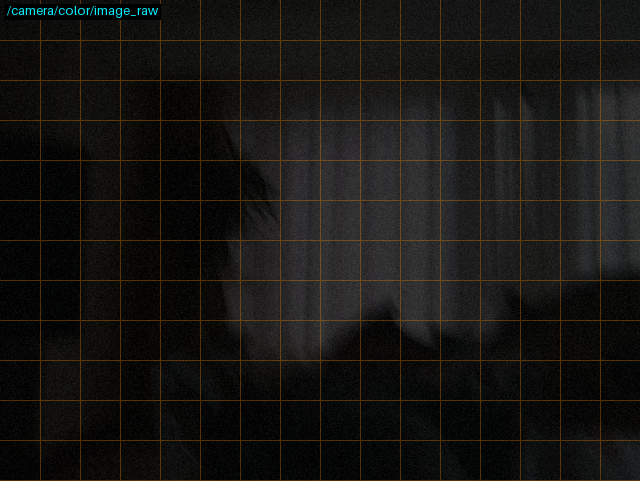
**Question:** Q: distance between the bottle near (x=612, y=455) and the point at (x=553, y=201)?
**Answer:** 7.6 feet

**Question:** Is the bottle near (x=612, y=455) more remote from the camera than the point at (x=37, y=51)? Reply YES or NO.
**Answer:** NO

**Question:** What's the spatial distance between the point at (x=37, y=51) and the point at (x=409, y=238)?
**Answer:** 7.6 feet

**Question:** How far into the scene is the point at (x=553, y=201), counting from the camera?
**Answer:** 7.7 feet

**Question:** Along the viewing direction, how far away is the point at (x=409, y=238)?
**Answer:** 8.1 feet

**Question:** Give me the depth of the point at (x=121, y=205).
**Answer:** 8.1 feet

